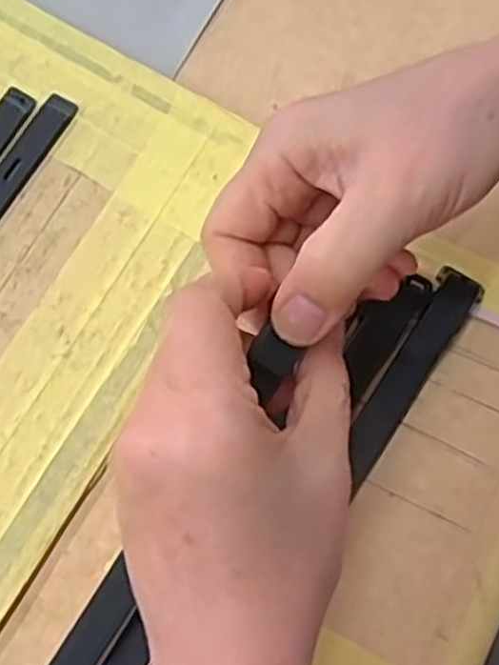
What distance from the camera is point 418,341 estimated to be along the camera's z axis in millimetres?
327

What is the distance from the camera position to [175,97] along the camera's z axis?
36.0 centimetres

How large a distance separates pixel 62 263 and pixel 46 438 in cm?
8.1

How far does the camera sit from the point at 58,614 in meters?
0.302

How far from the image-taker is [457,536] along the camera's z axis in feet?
1.011

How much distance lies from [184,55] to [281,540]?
26.9cm

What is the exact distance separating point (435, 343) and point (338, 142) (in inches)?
4.47

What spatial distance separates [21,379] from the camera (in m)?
0.321

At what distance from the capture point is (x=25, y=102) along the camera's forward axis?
1.173 feet

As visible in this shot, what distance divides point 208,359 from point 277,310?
0.137ft

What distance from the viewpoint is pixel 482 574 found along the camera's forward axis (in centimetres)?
30.4

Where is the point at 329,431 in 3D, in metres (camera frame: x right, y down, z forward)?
(0.025, 0.032, 0.241)

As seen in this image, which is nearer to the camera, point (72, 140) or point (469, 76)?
point (469, 76)

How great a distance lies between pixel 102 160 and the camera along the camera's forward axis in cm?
35.2

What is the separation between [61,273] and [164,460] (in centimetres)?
15.7

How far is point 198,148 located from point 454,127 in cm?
14.5

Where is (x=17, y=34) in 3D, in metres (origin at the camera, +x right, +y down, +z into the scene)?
(-0.116, -0.149, 0.369)

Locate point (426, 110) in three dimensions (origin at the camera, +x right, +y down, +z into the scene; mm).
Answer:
(56, -71, 242)

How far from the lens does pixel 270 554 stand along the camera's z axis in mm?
211
